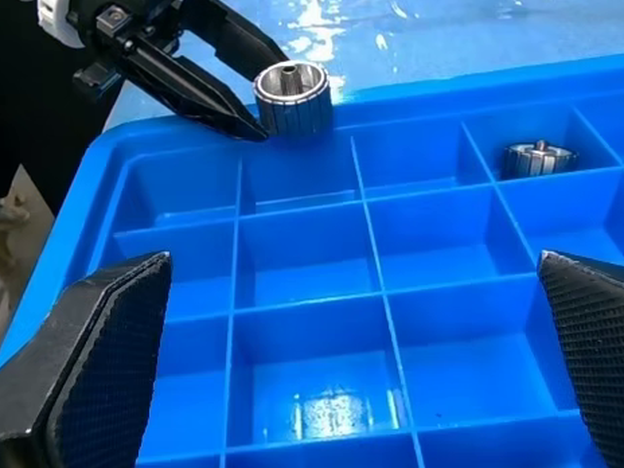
- For my lab report, what is the width of the metal roller at column 292, row 90, in meters?
- 0.031 m
